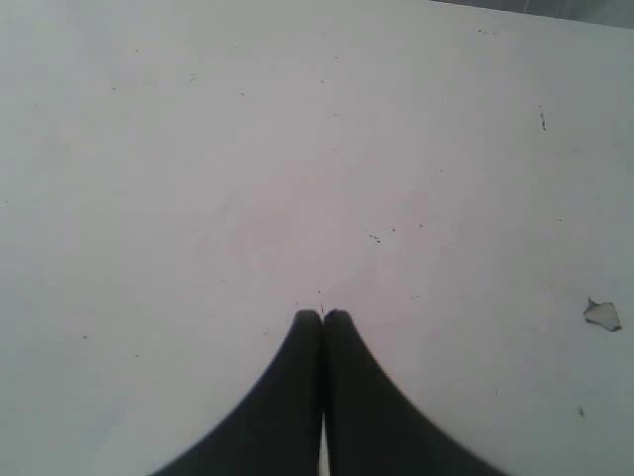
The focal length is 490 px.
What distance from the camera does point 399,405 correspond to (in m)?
0.077

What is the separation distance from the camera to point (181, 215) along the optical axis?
327 millimetres

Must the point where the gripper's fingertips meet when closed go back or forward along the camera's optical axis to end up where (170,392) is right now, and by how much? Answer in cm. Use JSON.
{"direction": "forward", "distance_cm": 11.7}

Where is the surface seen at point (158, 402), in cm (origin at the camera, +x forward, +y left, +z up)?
(23.4, 7.4, -8.8)

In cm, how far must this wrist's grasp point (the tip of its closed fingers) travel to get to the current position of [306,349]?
2.6

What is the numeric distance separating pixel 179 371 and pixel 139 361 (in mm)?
22

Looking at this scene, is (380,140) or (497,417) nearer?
(497,417)

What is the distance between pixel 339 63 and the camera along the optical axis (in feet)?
1.641

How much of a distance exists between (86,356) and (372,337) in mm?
148

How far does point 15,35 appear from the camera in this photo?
51.5 cm

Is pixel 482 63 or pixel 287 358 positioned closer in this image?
pixel 287 358

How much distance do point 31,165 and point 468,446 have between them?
1.108 feet

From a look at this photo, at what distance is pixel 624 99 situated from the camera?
0.469 metres

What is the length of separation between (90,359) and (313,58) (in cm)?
36.9

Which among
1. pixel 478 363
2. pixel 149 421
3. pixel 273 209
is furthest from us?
pixel 273 209

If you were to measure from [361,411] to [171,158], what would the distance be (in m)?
0.328

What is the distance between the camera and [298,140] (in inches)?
15.67

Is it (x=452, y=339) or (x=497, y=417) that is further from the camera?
(x=452, y=339)

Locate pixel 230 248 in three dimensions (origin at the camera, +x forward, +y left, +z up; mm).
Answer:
(307, 54, -20)

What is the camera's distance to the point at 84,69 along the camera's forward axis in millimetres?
466

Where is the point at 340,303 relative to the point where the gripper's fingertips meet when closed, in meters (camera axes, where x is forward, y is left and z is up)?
(0.159, -0.013, -0.018)

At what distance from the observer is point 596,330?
10.83 inches

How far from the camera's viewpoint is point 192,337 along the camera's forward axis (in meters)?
0.259

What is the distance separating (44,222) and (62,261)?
0.040m

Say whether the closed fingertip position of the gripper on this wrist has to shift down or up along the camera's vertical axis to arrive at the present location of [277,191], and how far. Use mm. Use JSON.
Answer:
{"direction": "up", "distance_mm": 49}

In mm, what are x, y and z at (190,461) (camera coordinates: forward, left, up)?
(61, 16, -31)

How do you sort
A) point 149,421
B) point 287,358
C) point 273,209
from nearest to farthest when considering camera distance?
point 287,358
point 149,421
point 273,209
